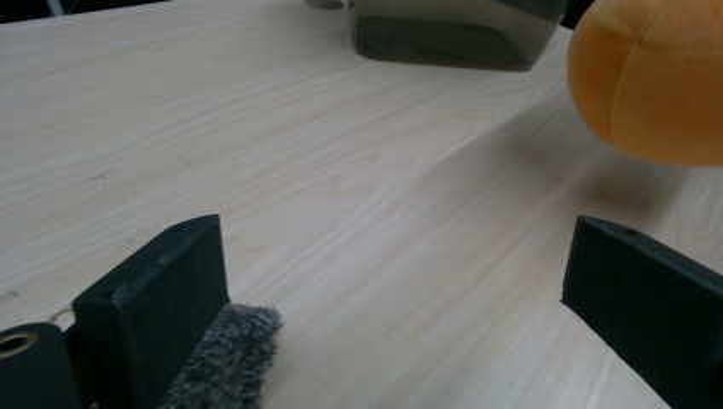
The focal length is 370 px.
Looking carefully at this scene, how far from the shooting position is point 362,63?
14.21 inches

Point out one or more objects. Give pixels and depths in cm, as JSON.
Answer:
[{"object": "plush", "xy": [653, 80], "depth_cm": 17.6}]

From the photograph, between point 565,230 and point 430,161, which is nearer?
point 565,230

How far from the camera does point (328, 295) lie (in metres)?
0.180

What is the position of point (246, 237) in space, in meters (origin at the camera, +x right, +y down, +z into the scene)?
(-0.061, 0.018, 0.199)

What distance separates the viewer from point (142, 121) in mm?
261

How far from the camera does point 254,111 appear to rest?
0.931ft

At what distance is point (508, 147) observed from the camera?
287 millimetres

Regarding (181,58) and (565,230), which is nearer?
(565,230)

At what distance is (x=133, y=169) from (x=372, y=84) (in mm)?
205

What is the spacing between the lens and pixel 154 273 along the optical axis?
0.065m

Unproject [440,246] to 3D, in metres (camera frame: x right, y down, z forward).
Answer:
(0.046, 0.024, 0.210)

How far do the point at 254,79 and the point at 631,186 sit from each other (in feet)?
1.016

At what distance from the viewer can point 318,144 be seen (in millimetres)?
264

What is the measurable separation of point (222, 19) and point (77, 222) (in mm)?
298

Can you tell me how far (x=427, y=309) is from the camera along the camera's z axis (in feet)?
0.591

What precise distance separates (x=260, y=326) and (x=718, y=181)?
35.5cm

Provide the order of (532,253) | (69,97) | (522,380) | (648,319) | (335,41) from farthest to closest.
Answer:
(335,41) > (69,97) > (532,253) > (522,380) > (648,319)
